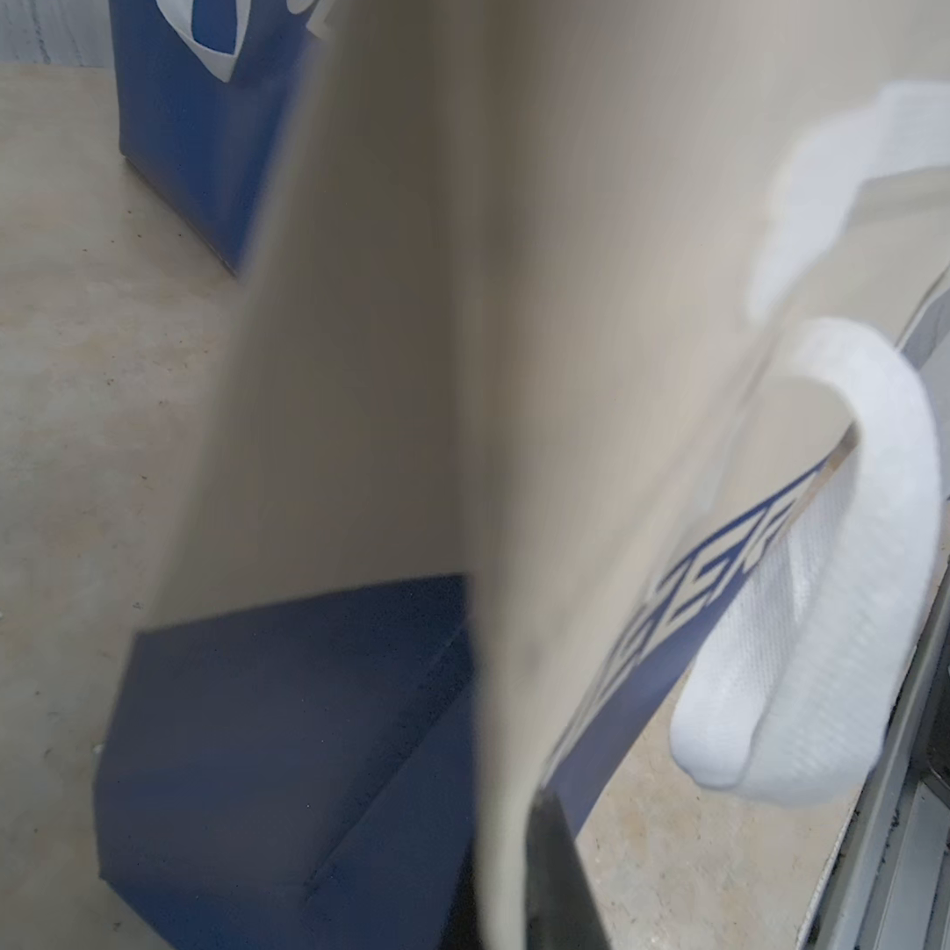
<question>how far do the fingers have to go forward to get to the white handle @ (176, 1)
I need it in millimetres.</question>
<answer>Estimated 277 millimetres.</answer>
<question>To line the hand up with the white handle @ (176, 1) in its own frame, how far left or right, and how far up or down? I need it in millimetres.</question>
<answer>You'd move 154 millimetres to the left and 146 millimetres up.</answer>
